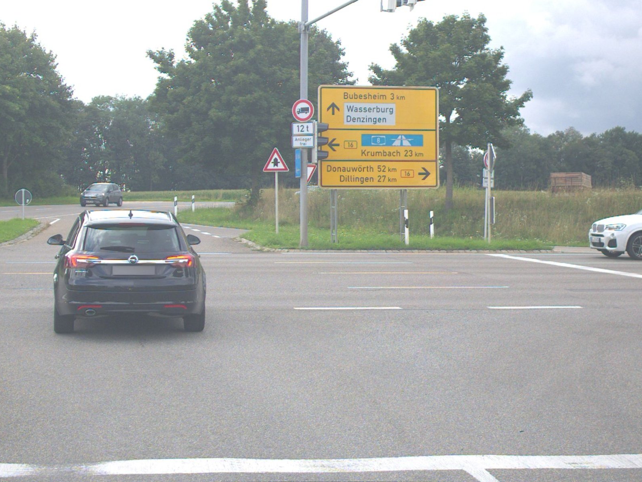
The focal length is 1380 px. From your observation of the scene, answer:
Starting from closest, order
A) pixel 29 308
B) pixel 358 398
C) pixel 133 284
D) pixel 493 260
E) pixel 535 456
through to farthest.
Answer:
pixel 535 456
pixel 358 398
pixel 133 284
pixel 29 308
pixel 493 260

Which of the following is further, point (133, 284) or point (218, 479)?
point (133, 284)

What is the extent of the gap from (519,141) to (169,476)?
4777 centimetres

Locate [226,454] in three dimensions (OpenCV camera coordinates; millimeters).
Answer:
(-616, 1386, 9004)

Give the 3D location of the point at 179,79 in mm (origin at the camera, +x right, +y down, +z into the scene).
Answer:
(-7182, -8152, 69790)

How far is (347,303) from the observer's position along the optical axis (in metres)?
21.2

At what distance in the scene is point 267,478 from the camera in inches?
324

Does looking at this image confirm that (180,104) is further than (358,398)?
Yes

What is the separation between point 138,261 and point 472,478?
817cm

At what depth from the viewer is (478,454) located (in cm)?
921

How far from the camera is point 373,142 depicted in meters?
37.9

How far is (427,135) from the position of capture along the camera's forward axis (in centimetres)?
3819

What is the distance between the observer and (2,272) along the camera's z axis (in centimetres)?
2651

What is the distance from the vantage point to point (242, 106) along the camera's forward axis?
6667 cm

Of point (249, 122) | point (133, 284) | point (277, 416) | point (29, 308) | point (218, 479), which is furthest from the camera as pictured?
point (249, 122)

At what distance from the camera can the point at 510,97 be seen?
178 feet

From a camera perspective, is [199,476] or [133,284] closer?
[199,476]

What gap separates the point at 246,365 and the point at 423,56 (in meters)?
42.7

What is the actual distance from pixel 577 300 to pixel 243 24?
47859mm

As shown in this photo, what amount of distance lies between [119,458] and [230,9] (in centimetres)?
6131

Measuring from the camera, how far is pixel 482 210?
181 feet

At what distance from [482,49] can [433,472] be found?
47359 millimetres

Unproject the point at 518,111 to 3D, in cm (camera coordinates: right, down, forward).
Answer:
(800, -519, 5565)
